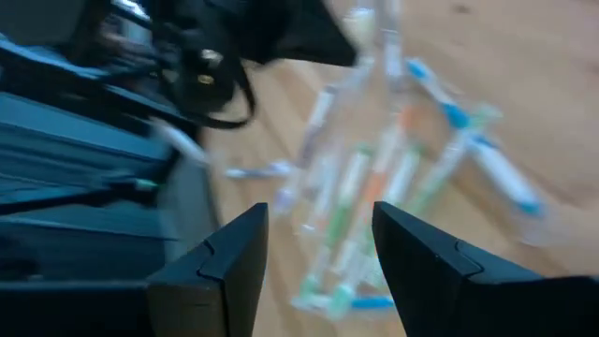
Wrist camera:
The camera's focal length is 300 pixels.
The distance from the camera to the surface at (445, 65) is 30.1 cm.
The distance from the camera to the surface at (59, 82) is 54.2 cm.
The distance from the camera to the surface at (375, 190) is 31.5 cm.
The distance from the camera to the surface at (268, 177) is 46.5 cm.
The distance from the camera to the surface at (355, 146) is 35.5 cm.
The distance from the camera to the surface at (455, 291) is 6.3 cm.
